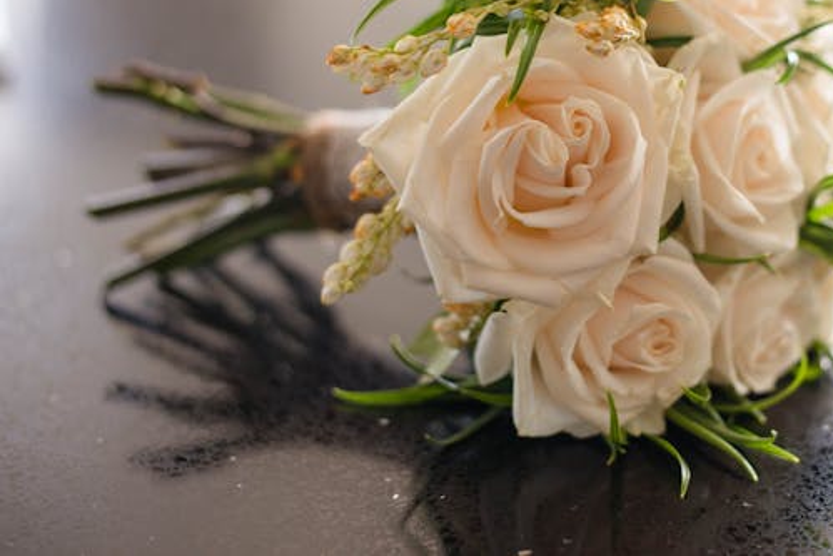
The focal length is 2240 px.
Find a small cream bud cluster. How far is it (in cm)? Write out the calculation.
Position in the image: (391, 60)
Opposite edges: (331, 69), (448, 52)
Span in the image = √((448 − 331)² + (69 − 52)²) = 118 px
Actual span ≈ 3.4 cm
Depth = focal length × actual span / span in the image = 2240 × 3.4 / 118 = 64.5 cm
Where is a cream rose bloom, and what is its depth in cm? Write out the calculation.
Position in the image: (535, 166)
Opposite edges: (401, 209), (678, 112)
Span in the image = √((678 − 401)² + (209 − 112)²) = 293 px
Actual span ≈ 8.3 cm
Depth = focal length × actual span / span in the image = 2240 × 8.3 / 293 = 63.5 cm
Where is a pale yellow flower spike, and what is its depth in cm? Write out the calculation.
Position in the image: (366, 251)
Opposite edges: (323, 303), (399, 199)
Span in the image = √((399 − 323)² + (303 − 199)²) = 129 px
Actual span ≈ 3.8 cm
Depth = focal length × actual span / span in the image = 2240 × 3.8 / 129 = 66.0 cm
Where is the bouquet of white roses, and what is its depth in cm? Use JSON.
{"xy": [596, 154], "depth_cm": 63.6}
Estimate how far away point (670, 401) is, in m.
0.69
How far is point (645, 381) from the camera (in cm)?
67.9
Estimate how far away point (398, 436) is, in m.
0.71
